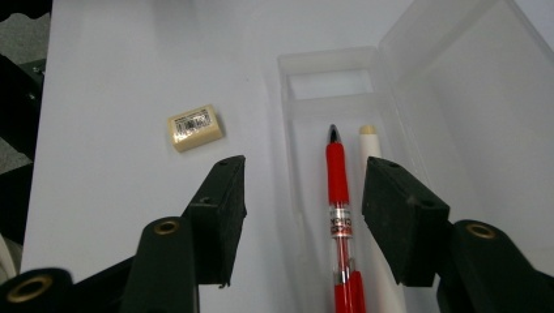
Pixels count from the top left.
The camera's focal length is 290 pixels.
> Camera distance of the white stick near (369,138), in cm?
roughly 17.4cm
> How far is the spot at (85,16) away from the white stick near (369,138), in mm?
roughly 287mm
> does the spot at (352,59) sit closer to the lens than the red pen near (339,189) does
no
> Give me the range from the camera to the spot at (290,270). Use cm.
roughly 15.6cm
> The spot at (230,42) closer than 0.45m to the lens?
yes
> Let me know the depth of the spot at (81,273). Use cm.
roughly 16.2cm
